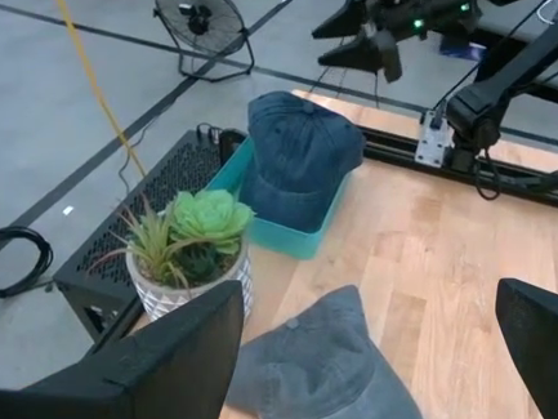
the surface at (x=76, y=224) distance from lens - 73.2 inches
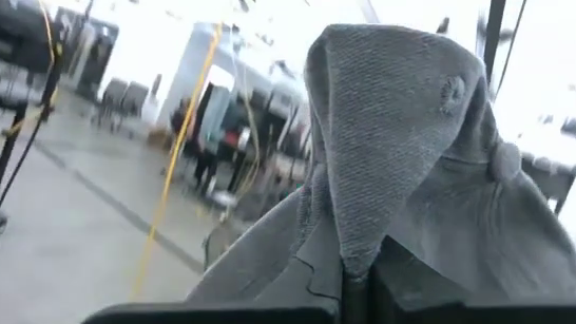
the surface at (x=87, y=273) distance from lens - 95.2 inches
